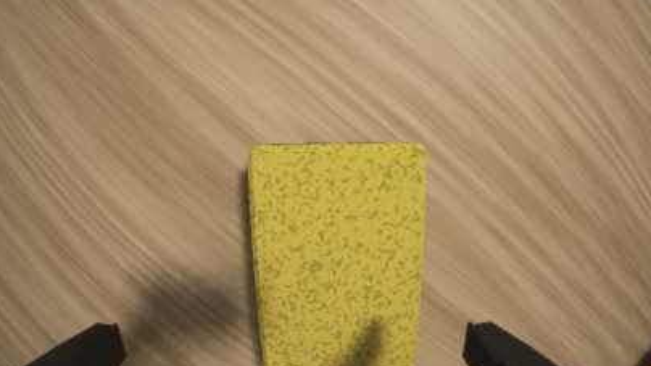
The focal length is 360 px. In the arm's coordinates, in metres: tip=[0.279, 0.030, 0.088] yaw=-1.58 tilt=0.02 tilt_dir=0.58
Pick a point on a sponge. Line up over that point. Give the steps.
Sponge: at (337, 257)
Going straight down, the gripper lands at: (298, 275)
Error right in the picture ≈ 0.014 m
Error up in the picture ≈ 0.007 m
Picture right, in the arm's axes = (cos(yaw), sin(yaw)) = (cos(-1.58), sin(-1.58)) = (-0.009, -1.000)
Picture up, in the arm's axes = (-sin(yaw), cos(yaw)) = (1.000, -0.009)
Move = error right × picture right + error up × picture up = 0.014 × (-0.009, -1.000) + 0.007 × (1.000, -0.009) = (0.007, -0.014) m
Target = tip + move = (0.279, 0.030) + (0.007, -0.014) = (0.286, 0.016) m
Distance to move = √(0.007² + (-0.014)²) = 0.016 m
Lined up before moving (within 0.02 m)? 0.016 < 0.02, so yes
